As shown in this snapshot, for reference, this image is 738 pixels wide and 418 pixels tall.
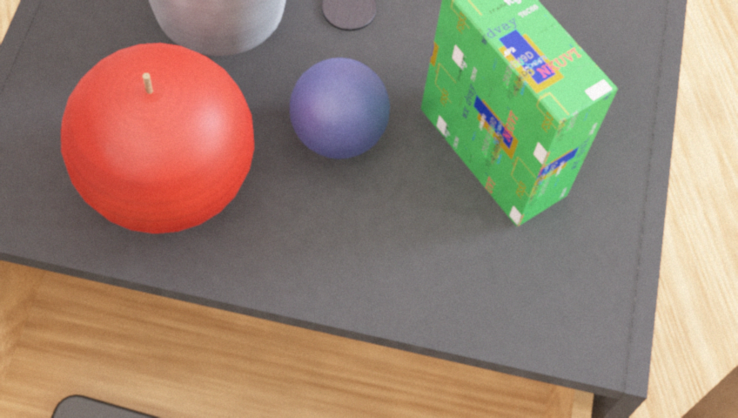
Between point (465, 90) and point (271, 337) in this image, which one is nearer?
point (465, 90)

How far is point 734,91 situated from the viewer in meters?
0.780

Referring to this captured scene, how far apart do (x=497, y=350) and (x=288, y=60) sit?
6.44 inches

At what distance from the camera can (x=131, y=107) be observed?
1.364 feet

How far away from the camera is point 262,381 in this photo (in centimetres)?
54.5

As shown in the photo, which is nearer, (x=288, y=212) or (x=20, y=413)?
(x=288, y=212)

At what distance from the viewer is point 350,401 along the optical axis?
543 millimetres

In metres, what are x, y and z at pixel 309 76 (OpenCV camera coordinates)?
(-0.025, -0.055, 0.465)

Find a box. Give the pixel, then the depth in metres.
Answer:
(514, 99), 0.425 metres

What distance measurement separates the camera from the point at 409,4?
53.1 cm

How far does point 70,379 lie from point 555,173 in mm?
254

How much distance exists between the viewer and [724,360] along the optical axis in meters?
0.688

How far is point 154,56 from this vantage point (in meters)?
0.430

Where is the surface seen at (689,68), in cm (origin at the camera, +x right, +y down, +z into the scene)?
(22.4, -9.8, 78.6)

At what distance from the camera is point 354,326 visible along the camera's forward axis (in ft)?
1.495

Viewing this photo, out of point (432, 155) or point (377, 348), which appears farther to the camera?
point (377, 348)

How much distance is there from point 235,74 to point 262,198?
64mm
